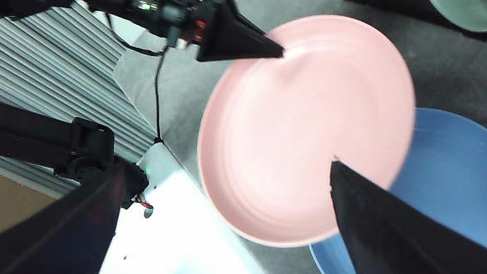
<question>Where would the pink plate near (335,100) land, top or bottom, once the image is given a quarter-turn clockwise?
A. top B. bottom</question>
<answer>B</answer>
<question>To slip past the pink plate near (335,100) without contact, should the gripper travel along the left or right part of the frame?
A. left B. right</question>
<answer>A</answer>
